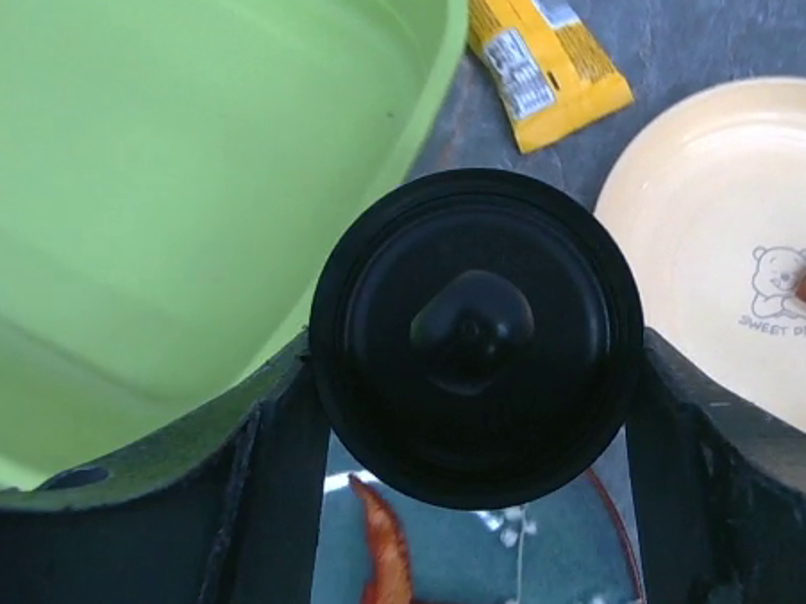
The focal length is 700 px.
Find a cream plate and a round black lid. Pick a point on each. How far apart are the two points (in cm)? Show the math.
Cream plate: at (762, 176), depth ≈ 35.3 cm
Round black lid: at (476, 326), depth ≈ 11.4 cm
Difference in the image plane ≈ 14.8 cm
Depth difference = 35.3 - 11.4 = 23.9 cm
Total distance = sqrt(difference in the image plane^2 + depth difference^2) = sqrt(14.8^2 + 23.9^2) = 28.1 cm
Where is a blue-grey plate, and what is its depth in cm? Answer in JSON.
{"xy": [579, 603], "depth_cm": 29.5}
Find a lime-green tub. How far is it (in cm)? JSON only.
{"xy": [186, 40], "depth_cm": 36.8}
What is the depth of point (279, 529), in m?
0.099
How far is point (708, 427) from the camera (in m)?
0.092
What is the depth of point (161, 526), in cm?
6.4
